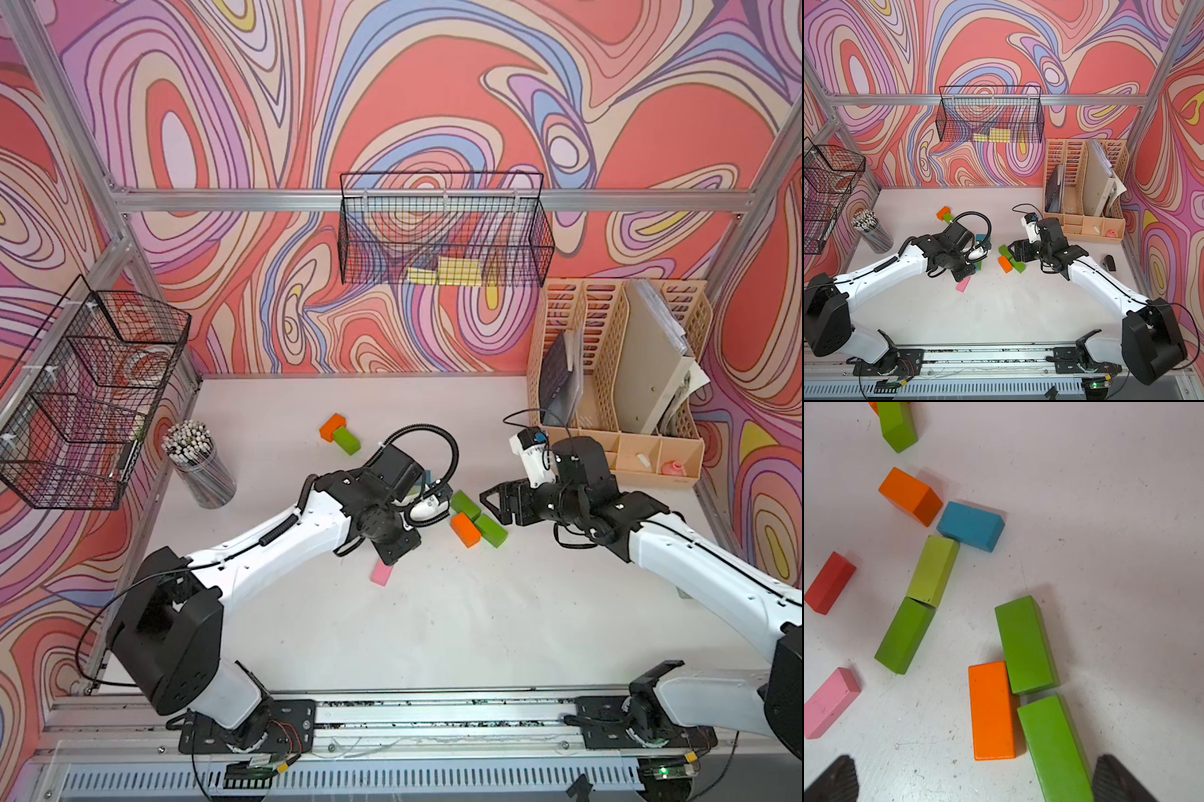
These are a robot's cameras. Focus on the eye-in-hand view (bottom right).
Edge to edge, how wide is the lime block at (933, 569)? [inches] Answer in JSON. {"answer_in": 1.3}
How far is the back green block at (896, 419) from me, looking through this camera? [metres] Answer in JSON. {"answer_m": 0.354}
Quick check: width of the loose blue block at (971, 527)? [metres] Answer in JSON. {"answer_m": 0.033}
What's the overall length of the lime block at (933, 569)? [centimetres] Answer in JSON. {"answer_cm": 6.1}
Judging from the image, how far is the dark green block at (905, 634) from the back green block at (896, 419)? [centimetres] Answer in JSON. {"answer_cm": 23.0}
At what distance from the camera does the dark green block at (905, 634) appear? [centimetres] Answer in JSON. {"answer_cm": 28.1}
